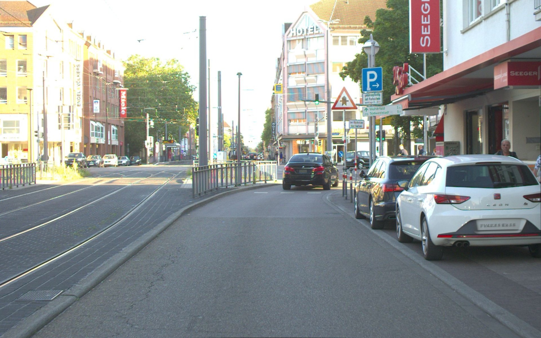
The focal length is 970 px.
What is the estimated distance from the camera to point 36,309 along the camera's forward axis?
28.9ft

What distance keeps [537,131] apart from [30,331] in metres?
19.1

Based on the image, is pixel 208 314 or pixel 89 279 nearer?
pixel 208 314

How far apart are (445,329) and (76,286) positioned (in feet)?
13.7

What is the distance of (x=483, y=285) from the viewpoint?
11.0 meters

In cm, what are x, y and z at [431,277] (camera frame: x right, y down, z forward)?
(202, 138, 1195)

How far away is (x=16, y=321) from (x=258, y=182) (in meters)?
32.0

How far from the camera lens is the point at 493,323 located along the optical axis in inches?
346

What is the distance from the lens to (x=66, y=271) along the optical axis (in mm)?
11933

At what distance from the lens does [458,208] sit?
12752 mm

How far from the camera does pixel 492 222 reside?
12631 mm

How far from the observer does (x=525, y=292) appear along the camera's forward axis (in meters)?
10.5

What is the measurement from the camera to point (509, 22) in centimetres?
2588

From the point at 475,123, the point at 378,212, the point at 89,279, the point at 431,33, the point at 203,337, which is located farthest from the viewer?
the point at 431,33

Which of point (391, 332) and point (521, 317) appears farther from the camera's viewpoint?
point (521, 317)

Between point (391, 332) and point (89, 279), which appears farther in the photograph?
point (89, 279)

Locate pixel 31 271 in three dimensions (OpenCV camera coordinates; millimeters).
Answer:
(-2920, 1299, 11910)

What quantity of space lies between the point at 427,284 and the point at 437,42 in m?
23.0

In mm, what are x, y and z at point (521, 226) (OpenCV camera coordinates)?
(3305, 792, 12633)

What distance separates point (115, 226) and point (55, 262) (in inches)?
245

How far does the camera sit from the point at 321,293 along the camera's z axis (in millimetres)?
10516

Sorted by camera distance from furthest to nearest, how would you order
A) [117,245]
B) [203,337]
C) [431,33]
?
[431,33]
[117,245]
[203,337]

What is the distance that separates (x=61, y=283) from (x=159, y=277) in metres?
1.53
